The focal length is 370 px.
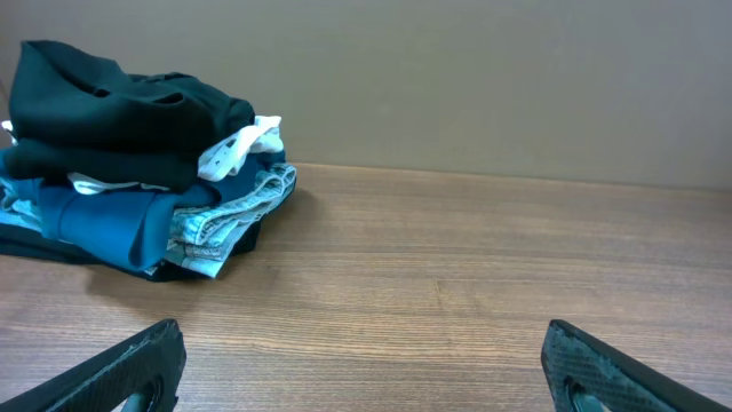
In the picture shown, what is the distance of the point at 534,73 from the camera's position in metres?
0.549

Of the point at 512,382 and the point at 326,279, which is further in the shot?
the point at 326,279

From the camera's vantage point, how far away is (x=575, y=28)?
1.692 ft

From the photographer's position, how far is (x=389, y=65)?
544mm

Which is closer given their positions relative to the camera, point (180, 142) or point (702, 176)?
point (180, 142)

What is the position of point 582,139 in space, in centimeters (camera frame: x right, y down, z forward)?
(35.4, -11.2, 60.5)

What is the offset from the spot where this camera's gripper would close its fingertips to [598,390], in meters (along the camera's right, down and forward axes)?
(0.048, 0.003, -0.021)

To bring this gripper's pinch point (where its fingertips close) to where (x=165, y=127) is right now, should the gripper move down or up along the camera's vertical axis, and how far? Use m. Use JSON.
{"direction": "up", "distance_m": 0.094}

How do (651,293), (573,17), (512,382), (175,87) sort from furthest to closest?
(573,17), (651,293), (175,87), (512,382)

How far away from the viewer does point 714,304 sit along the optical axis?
1.265ft

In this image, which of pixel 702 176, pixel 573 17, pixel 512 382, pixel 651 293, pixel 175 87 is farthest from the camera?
pixel 702 176

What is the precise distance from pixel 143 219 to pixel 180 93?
0.345ft

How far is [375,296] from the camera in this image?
35.9 cm

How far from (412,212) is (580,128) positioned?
32.5 cm

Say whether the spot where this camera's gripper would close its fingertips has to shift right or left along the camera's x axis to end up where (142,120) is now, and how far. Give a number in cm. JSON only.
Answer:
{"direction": "left", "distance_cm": 16.2}

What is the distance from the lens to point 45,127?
0.267m

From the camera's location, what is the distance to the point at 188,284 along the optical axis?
1.163ft

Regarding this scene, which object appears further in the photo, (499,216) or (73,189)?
(499,216)

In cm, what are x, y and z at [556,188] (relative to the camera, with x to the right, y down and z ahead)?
(31.4, -3.2, 61.3)

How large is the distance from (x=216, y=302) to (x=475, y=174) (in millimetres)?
461

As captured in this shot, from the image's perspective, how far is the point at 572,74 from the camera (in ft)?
1.805

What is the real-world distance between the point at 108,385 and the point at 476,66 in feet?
1.878

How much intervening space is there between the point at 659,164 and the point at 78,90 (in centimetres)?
80.7

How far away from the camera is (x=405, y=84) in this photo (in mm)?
558

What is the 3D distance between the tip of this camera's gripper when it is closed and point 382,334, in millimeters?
237

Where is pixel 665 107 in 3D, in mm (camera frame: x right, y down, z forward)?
(467, -157, 576)

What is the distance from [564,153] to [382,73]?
1.093ft
